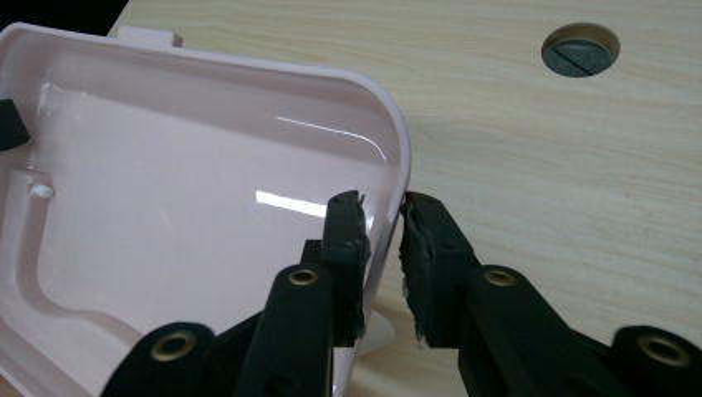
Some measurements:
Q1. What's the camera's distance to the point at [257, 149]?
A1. 16.5 centimeters

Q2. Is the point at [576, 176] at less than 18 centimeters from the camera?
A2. No

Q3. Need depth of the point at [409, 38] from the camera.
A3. 31.5 centimeters

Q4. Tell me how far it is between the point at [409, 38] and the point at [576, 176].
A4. 17.8 centimeters

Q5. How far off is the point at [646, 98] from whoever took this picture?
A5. 23.6 centimeters

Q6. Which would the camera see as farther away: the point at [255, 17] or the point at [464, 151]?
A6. The point at [255, 17]

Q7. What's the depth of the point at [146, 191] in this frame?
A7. 18.1 centimeters

